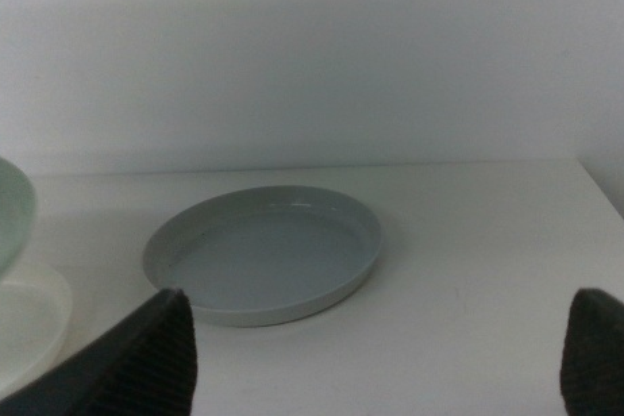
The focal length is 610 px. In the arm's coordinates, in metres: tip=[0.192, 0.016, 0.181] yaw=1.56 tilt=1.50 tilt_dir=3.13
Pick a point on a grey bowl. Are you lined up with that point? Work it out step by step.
Grey bowl: pixel (268, 254)
Where the gripper would land if lowered vertically: below the picture
Offset right in the picture ≈ -0.076 m
Offset up in the picture ≈ 0.325 m
Picture right, in the arm's axes = (cos(yaw), sin(yaw)) = (cos(1.56), sin(1.56)) = (0.011, 1.000)
Picture up, in the arm's axes = (-sin(yaw), cos(yaw)) = (-1.000, 0.011)
Move = offset right × picture right + offset up × picture up = -0.076 × (0.011, 1.000) + 0.325 × (-1.000, 0.011) = (-0.326, -0.072) m
Goal = tip + move = (0.192, 0.016) + (-0.326, -0.072) = (-0.134, -0.056) m
Length of the move = √((-0.326)² + (-0.072)²) = 0.334 m
Lined up (within 0.02 m)? 0.334 ≥ 0.02, so no
